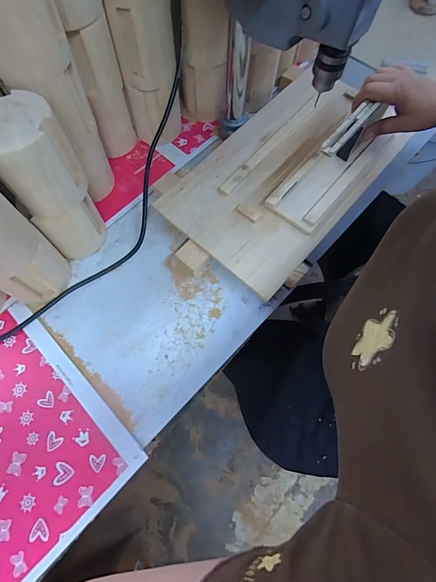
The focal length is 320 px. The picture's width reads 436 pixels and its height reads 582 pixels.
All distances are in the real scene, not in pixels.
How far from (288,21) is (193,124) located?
26.9 cm

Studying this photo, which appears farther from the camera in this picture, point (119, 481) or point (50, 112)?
point (119, 481)

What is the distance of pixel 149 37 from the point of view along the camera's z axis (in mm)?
356

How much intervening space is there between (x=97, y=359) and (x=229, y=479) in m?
0.758

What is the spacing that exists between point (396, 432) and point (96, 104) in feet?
1.569

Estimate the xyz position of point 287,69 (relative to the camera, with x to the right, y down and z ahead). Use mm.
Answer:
(121, -387, 534)

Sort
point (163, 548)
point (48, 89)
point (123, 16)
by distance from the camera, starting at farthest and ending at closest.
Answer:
1. point (163, 548)
2. point (123, 16)
3. point (48, 89)

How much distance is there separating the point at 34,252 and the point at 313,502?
102.8 centimetres

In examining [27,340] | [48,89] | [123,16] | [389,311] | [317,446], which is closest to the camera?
[389,311]

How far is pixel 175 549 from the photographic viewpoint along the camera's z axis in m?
0.919

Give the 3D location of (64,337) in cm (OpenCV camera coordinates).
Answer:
(-19.9, 6.0, 40.5)

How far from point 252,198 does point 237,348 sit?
20.7cm

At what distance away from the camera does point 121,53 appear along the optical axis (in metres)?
0.376

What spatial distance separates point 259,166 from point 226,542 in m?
0.998

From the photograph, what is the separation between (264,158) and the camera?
47.0cm

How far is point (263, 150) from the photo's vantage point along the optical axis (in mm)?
475

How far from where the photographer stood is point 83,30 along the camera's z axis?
322mm

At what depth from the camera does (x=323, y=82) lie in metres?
0.336

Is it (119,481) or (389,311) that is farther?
(119,481)

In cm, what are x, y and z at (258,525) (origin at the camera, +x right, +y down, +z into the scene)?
(11.3, 66.3, 95.1)

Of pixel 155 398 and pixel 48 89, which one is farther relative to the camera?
pixel 155 398

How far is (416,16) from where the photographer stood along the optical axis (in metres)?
0.633

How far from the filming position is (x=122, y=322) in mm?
415
